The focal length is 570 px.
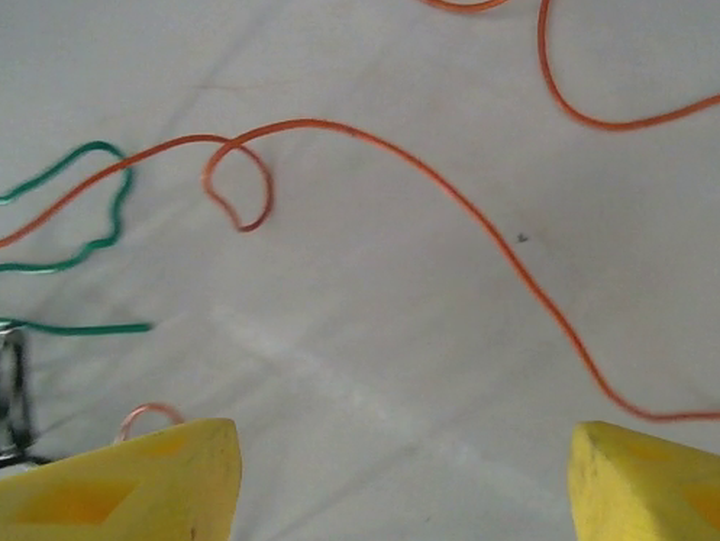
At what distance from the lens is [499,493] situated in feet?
0.53

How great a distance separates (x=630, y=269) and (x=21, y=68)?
0.21m

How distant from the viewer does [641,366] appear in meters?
0.14

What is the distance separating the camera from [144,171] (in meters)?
0.19

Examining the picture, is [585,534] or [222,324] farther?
[222,324]

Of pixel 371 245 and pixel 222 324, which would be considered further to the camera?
pixel 222 324

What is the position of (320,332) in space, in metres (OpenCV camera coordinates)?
(-0.011, 0.019, 0.173)

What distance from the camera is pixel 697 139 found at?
130mm

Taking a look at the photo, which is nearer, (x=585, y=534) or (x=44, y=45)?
(x=585, y=534)

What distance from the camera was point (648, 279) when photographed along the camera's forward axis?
0.456ft

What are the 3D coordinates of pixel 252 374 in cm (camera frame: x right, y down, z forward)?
(-3.4, 3.3, 18.4)

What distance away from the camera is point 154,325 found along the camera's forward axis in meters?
0.20

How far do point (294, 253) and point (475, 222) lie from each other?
5.5 centimetres

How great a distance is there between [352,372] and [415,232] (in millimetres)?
46

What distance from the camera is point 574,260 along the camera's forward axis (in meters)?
0.14

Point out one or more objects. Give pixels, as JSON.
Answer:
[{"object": "green cable", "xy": [118, 218]}, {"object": "orange cable", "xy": [417, 161]}]

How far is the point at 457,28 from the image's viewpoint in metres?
0.15

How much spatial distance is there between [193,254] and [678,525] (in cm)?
15.6
